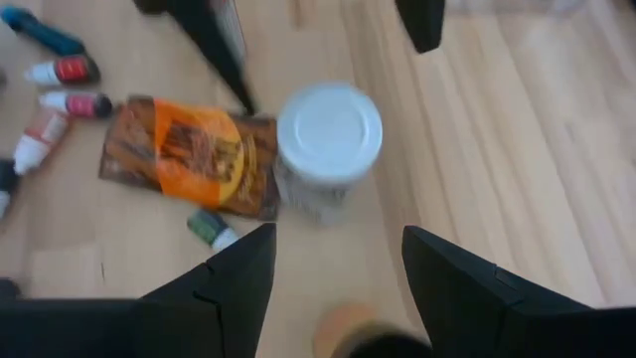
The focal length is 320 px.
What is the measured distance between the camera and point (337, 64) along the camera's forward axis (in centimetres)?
27.0

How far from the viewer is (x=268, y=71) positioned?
265 mm

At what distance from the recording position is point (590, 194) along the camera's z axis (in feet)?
0.813

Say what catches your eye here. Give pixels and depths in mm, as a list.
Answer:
- white lid (328, 149): 134 mm
- orange packet (194, 158): 230 mm

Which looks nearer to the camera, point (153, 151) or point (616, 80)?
point (153, 151)

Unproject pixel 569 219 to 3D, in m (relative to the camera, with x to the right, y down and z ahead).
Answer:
(0.193, 0.029, 0.242)

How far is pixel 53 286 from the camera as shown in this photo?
0.701 feet

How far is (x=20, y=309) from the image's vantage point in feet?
0.112

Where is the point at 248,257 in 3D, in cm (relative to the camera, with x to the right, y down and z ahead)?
(-1.6, 1.8, 7.8)

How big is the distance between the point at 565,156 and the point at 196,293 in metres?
0.299

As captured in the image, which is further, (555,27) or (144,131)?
(555,27)

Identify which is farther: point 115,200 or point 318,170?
point 115,200

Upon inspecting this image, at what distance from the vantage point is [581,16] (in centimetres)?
29.4

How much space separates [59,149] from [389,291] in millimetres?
263

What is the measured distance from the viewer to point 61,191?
23.1cm

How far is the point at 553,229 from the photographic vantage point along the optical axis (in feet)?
0.784

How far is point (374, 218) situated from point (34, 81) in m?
0.276

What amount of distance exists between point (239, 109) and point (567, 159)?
0.264 metres
